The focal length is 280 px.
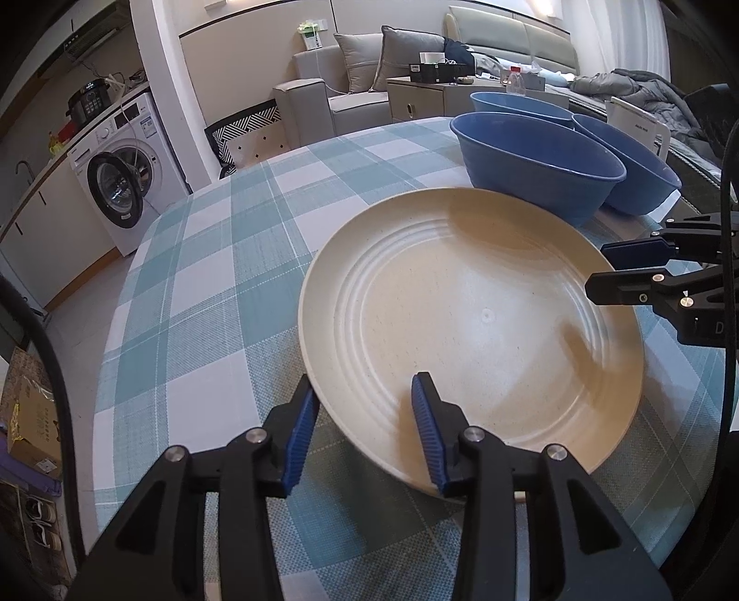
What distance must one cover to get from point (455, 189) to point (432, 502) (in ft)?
0.657

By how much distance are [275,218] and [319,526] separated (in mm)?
291

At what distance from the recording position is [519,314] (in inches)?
6.11

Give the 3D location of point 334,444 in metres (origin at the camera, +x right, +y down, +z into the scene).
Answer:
(-0.018, 0.073, 0.139)

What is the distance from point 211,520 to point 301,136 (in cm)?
141.2

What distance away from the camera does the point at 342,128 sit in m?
1.185

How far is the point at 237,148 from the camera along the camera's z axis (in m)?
1.640

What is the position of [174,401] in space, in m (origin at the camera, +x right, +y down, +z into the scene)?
(-0.141, 0.069, 0.164)

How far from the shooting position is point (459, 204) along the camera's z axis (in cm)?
19.3

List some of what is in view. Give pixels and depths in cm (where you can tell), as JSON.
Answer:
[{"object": "washing machine", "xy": [125, 171]}, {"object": "cream ribbed plate", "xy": [471, 315], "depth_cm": 16.0}, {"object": "sofa", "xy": [351, 88], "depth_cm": 140.9}, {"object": "blue-white checked cloth", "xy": [208, 287], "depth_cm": 23.9}]

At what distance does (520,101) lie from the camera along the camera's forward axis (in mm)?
325

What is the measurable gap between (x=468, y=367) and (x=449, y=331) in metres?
0.024

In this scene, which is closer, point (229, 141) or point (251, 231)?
point (251, 231)

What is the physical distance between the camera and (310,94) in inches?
39.12

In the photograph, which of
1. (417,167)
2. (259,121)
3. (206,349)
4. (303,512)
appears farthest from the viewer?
(259,121)

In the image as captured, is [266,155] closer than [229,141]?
No

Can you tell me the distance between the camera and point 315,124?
44.18 inches

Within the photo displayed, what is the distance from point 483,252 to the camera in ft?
0.599
